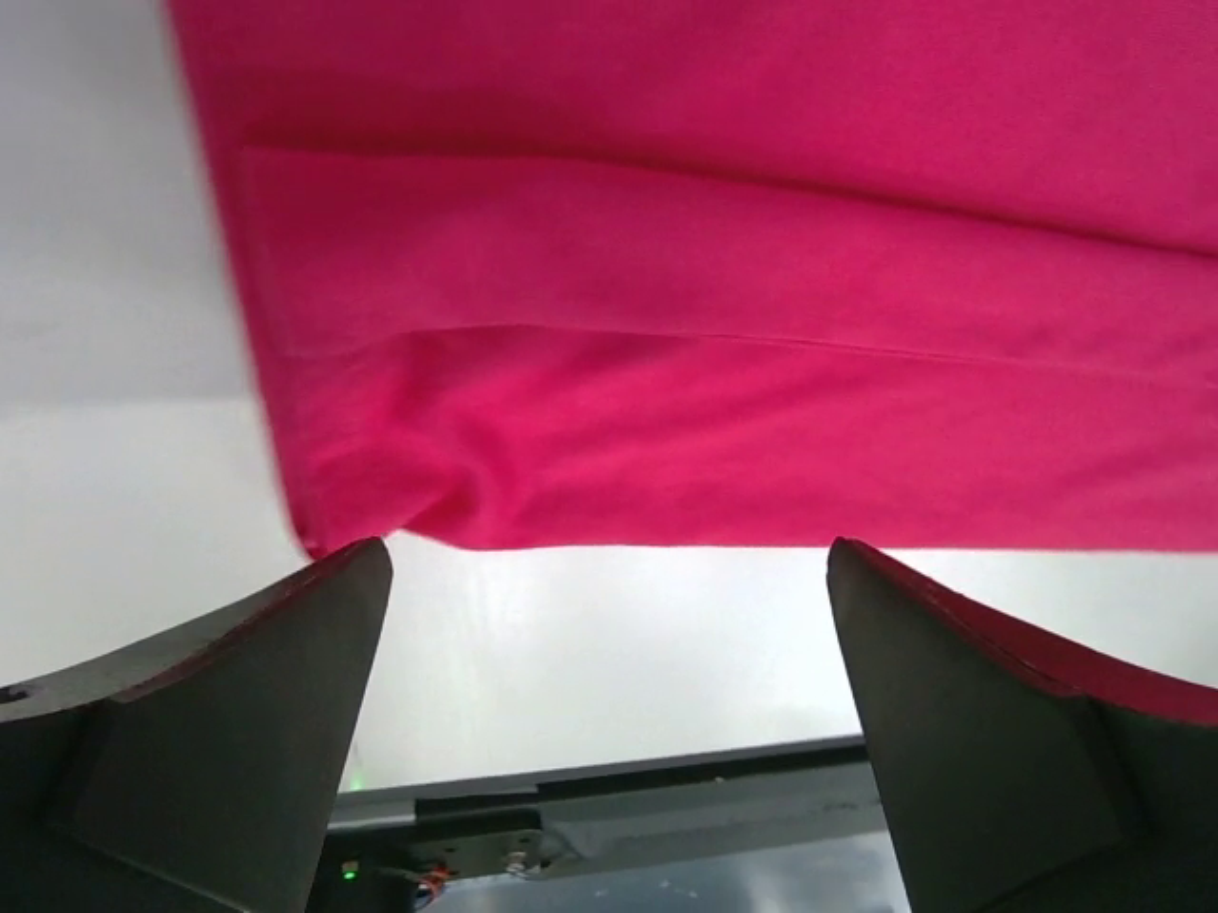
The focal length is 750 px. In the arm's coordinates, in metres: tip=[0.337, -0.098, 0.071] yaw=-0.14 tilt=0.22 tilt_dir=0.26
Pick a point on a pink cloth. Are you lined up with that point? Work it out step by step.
Pink cloth: at (602, 271)
Where the gripper would land: (566, 396)
Gap right in the image ≈ 0.009 m
Gap up in the image ≈ 0.034 m
Image right, in the arm's axes = (cos(yaw), sin(yaw)) = (cos(-0.14), sin(-0.14)) = (0.990, -0.140)
Image up, in the arm's axes = (-sin(yaw), cos(yaw)) = (0.140, 0.990)
Move = gap right × image right + gap up × image up = 0.009 × (0.990, -0.140) + 0.034 × (0.140, 0.990) = (0.014, 0.032) m
New position = tip + move = (0.337, -0.098) + (0.014, 0.032) = (0.351, -0.066) m
Length of the move = √(0.014² + 0.032²) = 0.035 m
Lined up (within 0.02 m)? 0.035 ≥ 0.02, so no
